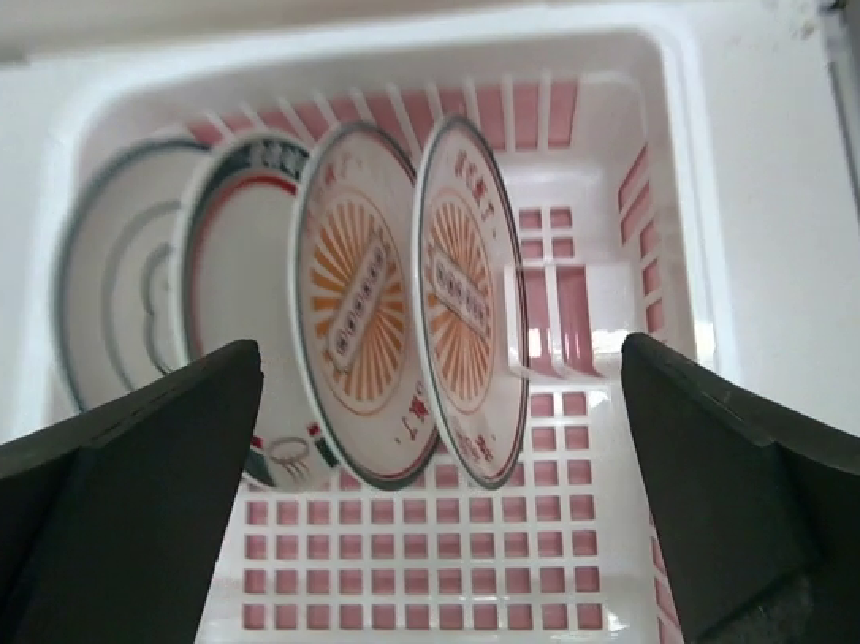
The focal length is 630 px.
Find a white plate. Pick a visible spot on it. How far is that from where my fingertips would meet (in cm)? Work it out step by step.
Where the fingertips would meet: at (440, 349), depth ≈ 14.9 cm
White plate: at (349, 280), depth ≈ 29.7 cm
Ahead = object depth - fingertip depth = 29.7 - 14.9 = 14.8 cm
Right of the fingertips ≈ -4.8 cm
Down from the fingertips ≈ -1.3 cm
Total distance = √(ahead² + right² + down²) = √(14.8² + (-4.8)² + (-1.3)²) = 15.6 cm
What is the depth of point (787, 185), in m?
0.419
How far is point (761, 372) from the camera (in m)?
0.395
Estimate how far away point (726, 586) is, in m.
0.091
